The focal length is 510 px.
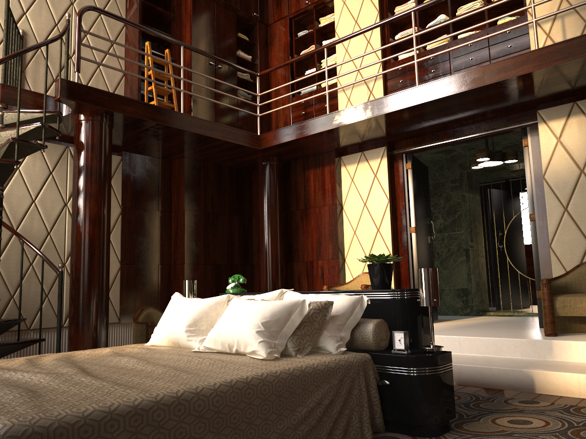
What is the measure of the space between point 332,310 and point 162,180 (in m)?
3.81

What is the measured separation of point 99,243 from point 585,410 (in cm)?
356

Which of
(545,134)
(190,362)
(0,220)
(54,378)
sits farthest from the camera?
(545,134)

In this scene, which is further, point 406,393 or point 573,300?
point 573,300

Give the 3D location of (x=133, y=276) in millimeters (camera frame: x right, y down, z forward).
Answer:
(-1699, 613, 5409)

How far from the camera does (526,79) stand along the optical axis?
12.7ft

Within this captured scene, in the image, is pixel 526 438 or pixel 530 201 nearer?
pixel 526 438

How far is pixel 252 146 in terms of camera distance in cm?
549

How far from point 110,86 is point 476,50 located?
3.78m

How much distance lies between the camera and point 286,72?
6501 millimetres

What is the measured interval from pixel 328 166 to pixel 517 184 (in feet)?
8.07

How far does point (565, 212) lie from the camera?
417cm

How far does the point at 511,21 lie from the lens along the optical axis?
15.3 ft

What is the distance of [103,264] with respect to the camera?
418cm

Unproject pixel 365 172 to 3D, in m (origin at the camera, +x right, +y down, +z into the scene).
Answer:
(0.79, -0.51, 5.51)

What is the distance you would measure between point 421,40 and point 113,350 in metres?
4.41

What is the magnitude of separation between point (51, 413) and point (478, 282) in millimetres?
5938

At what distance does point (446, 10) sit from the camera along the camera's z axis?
5442 mm

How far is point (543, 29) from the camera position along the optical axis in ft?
14.5

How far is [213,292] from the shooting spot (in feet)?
19.3

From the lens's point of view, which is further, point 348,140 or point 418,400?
point 348,140

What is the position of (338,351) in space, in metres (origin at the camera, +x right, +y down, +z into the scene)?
(0.21, 0.61, 2.34)

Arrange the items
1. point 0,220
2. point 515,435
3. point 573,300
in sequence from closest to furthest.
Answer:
point 515,435 → point 573,300 → point 0,220
